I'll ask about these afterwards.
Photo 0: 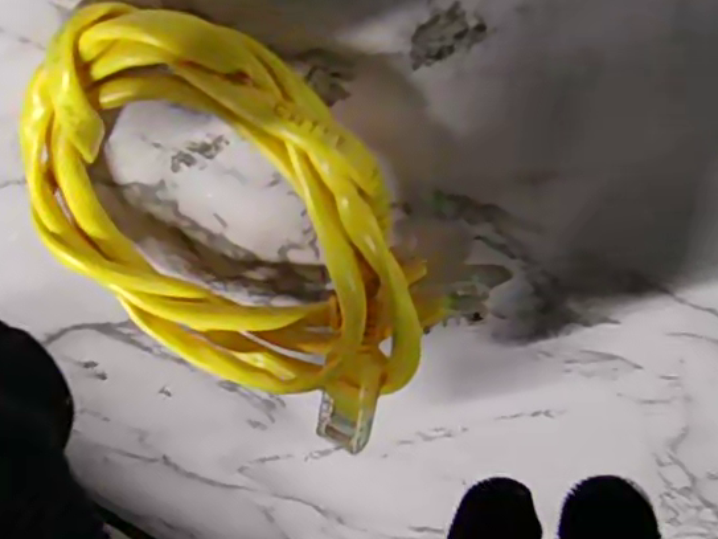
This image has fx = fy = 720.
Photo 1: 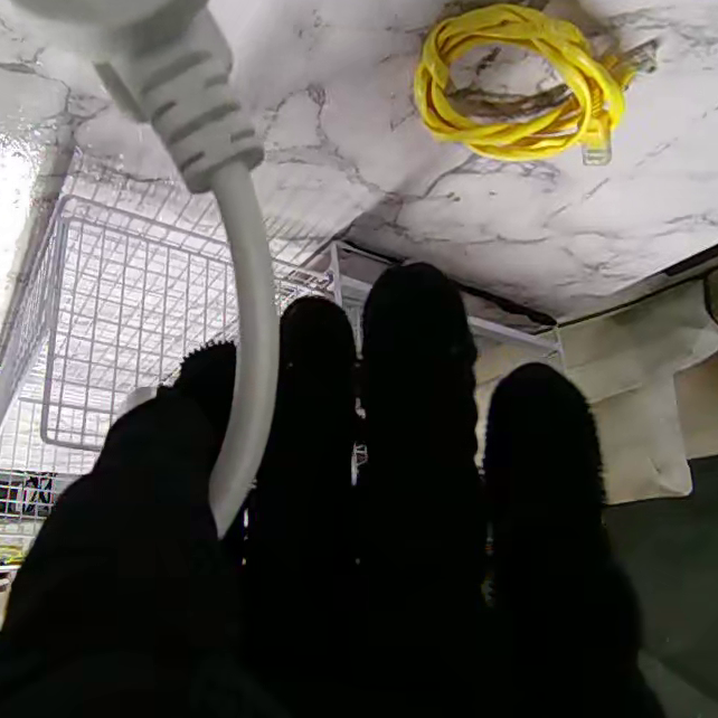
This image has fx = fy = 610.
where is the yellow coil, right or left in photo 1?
right
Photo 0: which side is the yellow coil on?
left
